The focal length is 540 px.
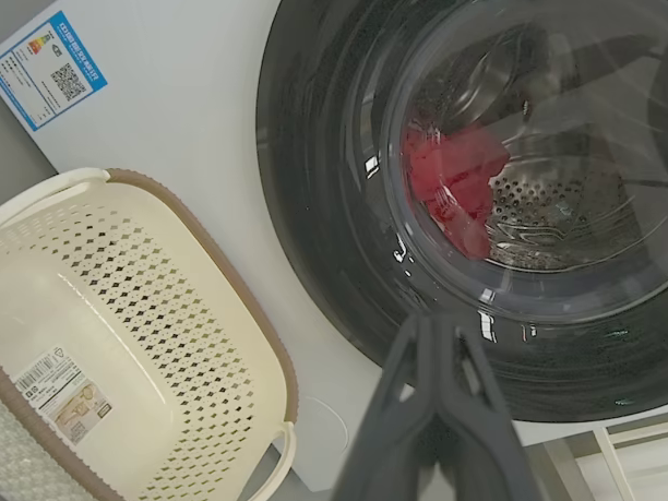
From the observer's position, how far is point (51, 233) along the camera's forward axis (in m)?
0.512

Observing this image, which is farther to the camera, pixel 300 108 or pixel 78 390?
pixel 78 390

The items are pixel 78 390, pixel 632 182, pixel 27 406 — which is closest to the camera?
pixel 27 406

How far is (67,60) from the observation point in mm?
486

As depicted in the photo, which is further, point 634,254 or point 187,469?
point 187,469

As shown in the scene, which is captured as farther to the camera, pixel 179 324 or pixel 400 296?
pixel 179 324

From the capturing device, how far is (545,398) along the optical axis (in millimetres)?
459

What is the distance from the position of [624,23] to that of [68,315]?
0.538m

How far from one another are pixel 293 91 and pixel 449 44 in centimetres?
12.8

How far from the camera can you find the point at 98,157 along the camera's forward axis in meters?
0.528

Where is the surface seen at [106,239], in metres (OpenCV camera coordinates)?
(-0.199, -0.010, 0.527)

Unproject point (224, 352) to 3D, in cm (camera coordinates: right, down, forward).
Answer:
(-10.5, 10.1, 56.8)

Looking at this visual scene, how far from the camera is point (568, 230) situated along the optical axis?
18.55 inches

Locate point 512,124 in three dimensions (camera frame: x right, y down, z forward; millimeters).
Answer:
(159, -113, 455)

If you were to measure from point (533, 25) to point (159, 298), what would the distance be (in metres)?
0.422

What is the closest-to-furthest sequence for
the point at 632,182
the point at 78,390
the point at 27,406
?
the point at 27,406, the point at 632,182, the point at 78,390

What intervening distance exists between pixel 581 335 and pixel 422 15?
0.995 ft

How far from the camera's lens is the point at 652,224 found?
41.8cm

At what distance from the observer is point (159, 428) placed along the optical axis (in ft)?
1.864

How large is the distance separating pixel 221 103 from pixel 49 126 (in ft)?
0.558

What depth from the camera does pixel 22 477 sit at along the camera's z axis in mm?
388

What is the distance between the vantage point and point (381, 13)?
1.250 feet

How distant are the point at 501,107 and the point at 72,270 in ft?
1.370
